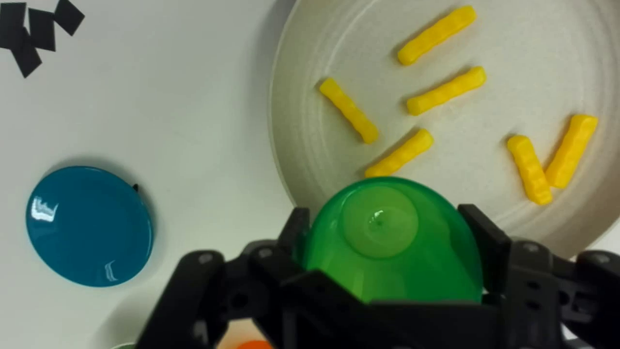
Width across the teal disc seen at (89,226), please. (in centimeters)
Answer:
10.0 cm
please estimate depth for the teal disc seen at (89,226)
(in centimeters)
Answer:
27.6 cm
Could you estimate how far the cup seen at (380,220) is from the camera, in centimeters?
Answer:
14.6 cm
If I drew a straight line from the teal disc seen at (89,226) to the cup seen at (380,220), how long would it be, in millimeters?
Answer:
240 mm
